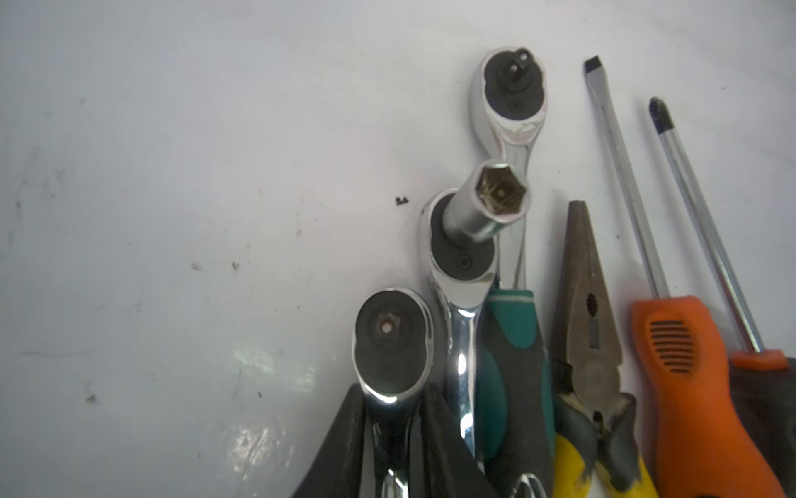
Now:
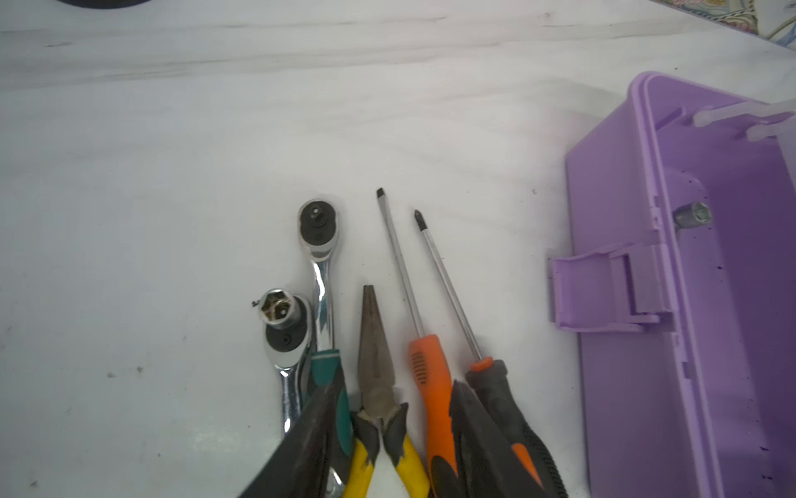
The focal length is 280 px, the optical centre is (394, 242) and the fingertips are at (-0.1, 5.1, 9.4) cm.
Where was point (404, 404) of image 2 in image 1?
[631, 398]
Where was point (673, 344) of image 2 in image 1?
out of view
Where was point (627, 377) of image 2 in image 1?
out of view
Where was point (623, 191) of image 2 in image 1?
out of view
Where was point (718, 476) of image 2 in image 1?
out of view
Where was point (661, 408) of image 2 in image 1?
out of view
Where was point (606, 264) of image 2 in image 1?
out of view
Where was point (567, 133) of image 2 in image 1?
out of view
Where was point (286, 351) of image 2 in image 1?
[463, 280]
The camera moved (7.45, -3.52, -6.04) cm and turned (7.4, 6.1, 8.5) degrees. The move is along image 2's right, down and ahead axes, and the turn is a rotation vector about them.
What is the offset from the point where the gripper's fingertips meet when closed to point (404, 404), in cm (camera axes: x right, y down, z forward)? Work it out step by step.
In image 1: (631, 398)
Lens distortion: small
Corrected for the turn = (631, 398) rotated by (-7.4, -6.1, -8.5) degrees = (620, 397)
Disparity in x = 620 - 404 = 216 px
Pixels from centre = 620 - 394 = 226 px
Depth = (focal length × move right - pixels from centre × move ahead) / disparity = (280 × 7.45 - 226 × (-6.04)) / 216 = (2086 - (-1365.04)) / 216 = 3451.04 / 216 = 16.0 cm
Right of the camera ≈ 0.6 cm
Down from the camera ≈ 8.7 cm
From the fingertips = (right, down, depth) - fingertips = (0.6, 8.7, 16.0) - (-0.1, 5.1, 9.4) = (0.7, 3.6, 6.6) cm
Would the fingertips close on that exact spot? no
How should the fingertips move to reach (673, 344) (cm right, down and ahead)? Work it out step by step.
In image 1: out of view, so can't triangulate
Depth by eye ≈ 13.4 cm
Right of the camera ≈ 13.4 cm
Down from the camera ≈ 4.6 cm
From the fingertips = (right, down, depth) - fingertips = (13.4, 4.6, 13.4) - (-0.1, 5.1, 9.4) = (13.5, -0.5, 4.0) cm
Would the fingertips close on that exact spot? no
